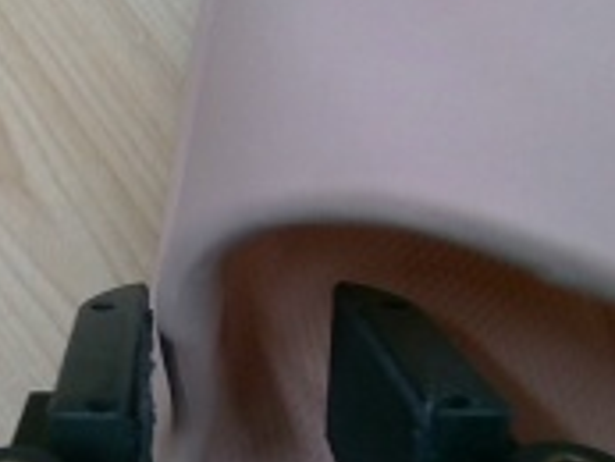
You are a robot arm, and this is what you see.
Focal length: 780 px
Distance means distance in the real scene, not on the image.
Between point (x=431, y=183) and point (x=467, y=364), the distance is 0.022 metres.
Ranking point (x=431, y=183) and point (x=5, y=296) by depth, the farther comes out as point (x=5, y=296).
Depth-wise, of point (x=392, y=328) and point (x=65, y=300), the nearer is point (x=392, y=328).
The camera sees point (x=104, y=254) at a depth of 0.147 metres.
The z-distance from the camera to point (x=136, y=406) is 0.072 metres.
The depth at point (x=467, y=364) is 0.081 metres.
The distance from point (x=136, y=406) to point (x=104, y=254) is 0.079 metres.
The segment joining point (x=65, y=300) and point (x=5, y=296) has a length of 0.012 metres.
